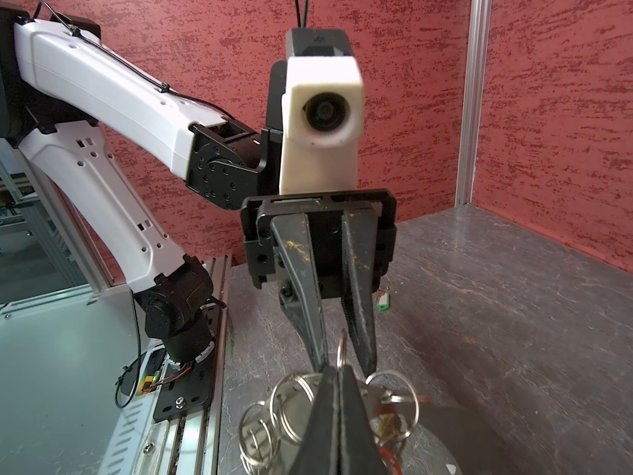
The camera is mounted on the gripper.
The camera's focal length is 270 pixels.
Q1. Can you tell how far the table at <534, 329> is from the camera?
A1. 38.1 centimeters

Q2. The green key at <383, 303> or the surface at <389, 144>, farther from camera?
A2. the surface at <389, 144>

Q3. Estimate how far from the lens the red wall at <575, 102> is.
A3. 48.6 centimeters

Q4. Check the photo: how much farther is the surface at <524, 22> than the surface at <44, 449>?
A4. 18.5 centimeters

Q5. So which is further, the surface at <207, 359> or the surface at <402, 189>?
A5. the surface at <402, 189>

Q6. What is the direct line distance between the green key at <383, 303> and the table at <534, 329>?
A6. 22.8 centimeters

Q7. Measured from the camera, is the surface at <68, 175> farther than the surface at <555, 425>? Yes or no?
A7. yes

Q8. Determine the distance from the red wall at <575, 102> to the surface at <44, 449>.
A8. 98.7 centimeters

